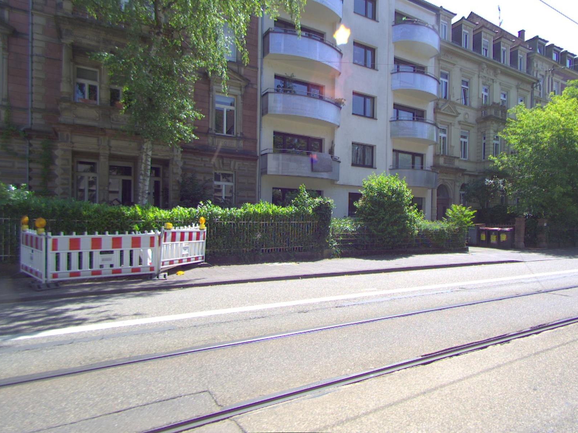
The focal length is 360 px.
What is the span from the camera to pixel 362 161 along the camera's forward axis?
21518mm

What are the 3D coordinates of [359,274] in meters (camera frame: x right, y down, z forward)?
(1.82, 1.42, 9.08)

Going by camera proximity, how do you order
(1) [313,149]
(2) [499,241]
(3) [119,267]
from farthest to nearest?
(2) [499,241] > (1) [313,149] > (3) [119,267]

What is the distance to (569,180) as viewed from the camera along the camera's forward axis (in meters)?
22.7

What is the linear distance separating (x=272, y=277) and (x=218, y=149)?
1004cm

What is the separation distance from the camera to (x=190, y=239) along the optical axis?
32.7ft

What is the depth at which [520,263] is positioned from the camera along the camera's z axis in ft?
38.8

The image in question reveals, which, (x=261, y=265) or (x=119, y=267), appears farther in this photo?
(x=261, y=265)

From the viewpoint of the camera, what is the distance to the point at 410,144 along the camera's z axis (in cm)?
2349

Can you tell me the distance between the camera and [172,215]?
409 inches

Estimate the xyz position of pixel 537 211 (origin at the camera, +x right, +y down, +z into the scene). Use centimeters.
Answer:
(1600, -29, 2271)

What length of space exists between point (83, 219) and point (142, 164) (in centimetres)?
350

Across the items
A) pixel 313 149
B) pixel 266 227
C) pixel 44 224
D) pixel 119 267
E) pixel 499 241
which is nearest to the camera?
pixel 119 267

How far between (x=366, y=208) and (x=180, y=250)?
26.8 feet

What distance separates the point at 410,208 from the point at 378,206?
2.16 metres

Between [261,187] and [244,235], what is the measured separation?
688 cm

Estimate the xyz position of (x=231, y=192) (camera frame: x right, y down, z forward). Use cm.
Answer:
(-286, -115, 1764)

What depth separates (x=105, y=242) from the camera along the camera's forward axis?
7.95m

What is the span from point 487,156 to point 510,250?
41.2ft

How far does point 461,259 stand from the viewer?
12.8m

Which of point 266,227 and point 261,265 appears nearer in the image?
point 261,265

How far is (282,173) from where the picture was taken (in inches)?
739

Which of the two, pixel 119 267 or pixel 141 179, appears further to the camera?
pixel 141 179
